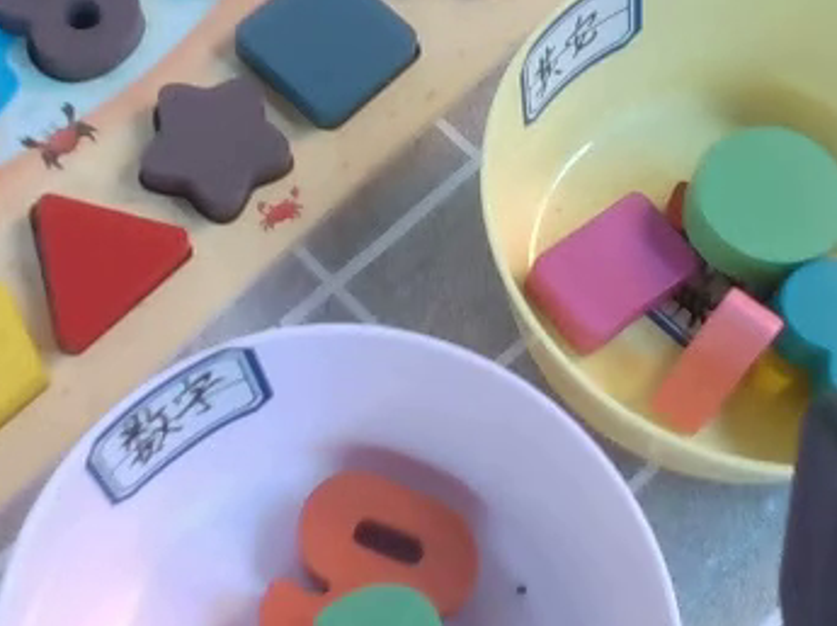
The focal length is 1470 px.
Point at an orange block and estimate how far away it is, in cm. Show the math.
Pixel: (714, 357)
Edge pixels: (686, 344), (739, 383)
Span in pixels = √((739 - 686)² + (383 - 344)²) = 66 px
Real span ≈ 1.3 cm
Depth = focal length · real span / span in pixels = 1470 · 1.3 / 66 = 29.0 cm
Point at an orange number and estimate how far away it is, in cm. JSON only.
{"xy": [382, 530], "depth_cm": 29.8}
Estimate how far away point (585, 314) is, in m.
0.32
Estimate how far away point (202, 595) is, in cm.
29.8
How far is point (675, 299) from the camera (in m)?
0.33
